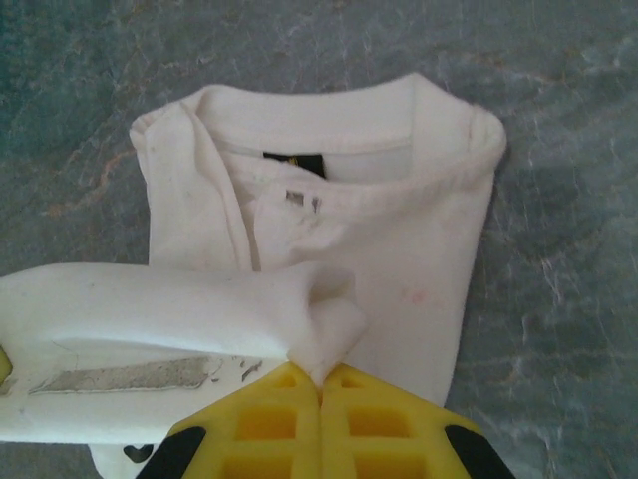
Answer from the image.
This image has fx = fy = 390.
Query: depth of the surface at column 24, row 40 relative to the surface at column 559, row 401, how much more
A) 0.68 meters
B) 0.33 meters
C) 0.16 meters
Result: C)
Query: What's the z-distance of the grey table @ column 559, row 151 from the camera?
A) 0.27 meters
B) 0.87 meters
C) 0.49 meters
D) 0.15 meters
Result: D)
Query: From the camera, how far is the surface at column 194, row 239?
A) 0.22 meters
B) 0.10 meters
Result: A)
